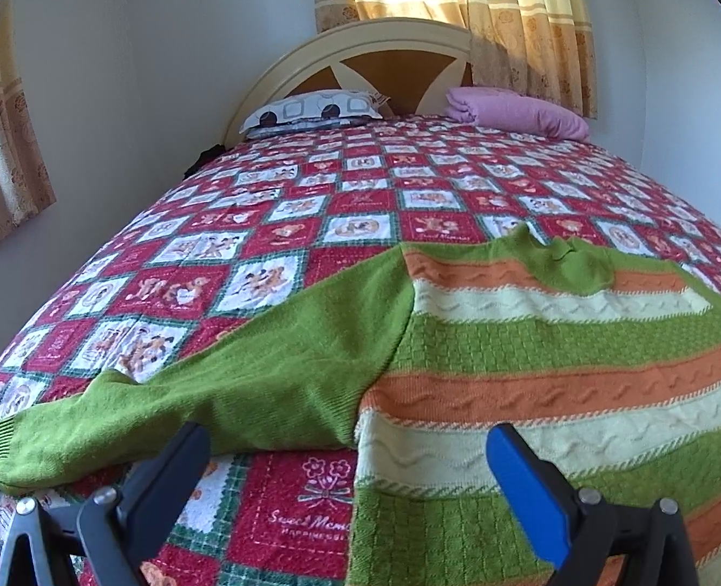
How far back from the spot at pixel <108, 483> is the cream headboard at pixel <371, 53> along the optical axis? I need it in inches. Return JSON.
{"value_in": 46.7}
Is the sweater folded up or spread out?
The sweater is spread out on the bed.
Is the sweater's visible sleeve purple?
No, the sweater's visible sleeve is green.
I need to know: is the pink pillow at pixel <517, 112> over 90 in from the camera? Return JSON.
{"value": false}
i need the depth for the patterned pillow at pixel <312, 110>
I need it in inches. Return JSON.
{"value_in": 47.7}
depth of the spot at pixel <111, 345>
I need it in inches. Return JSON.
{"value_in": 10.0}
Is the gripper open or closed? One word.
Open
